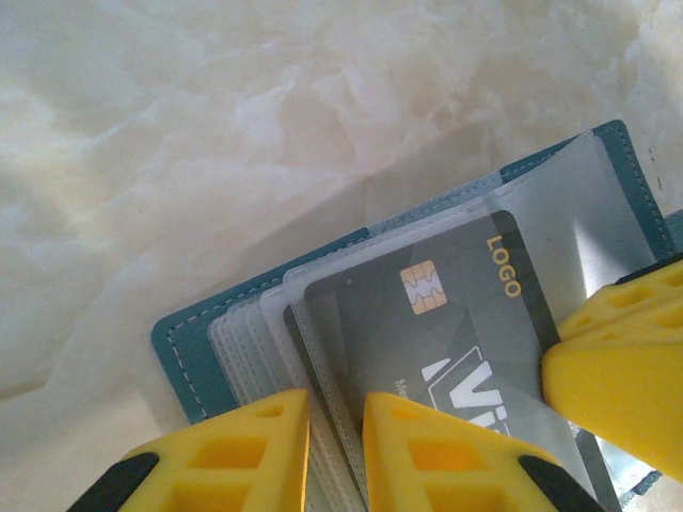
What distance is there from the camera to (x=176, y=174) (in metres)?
0.10

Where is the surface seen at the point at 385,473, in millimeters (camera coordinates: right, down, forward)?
(8, 32, 63)

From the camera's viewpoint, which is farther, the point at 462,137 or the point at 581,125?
the point at 581,125

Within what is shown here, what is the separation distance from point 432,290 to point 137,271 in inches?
2.64

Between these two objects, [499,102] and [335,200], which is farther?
[499,102]

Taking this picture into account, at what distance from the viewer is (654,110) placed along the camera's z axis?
0.666 ft

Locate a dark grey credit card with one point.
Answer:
(427,332)

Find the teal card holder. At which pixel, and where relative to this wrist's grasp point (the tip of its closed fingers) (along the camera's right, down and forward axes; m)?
(197, 341), offset (-0.031, -0.016, 0.000)

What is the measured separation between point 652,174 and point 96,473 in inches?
9.44

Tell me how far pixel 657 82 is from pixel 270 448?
254 mm

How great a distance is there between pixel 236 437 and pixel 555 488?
49mm

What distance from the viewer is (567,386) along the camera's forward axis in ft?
0.31

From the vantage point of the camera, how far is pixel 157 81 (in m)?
0.10

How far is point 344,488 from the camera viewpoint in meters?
0.10

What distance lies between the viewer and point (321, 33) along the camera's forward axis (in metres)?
0.12

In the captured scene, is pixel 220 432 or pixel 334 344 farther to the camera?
pixel 334 344

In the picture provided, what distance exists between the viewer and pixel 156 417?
91 millimetres

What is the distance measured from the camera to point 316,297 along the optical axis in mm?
94

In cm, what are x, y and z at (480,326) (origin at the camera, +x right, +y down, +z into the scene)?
(3.5, 1.6, 9.9)
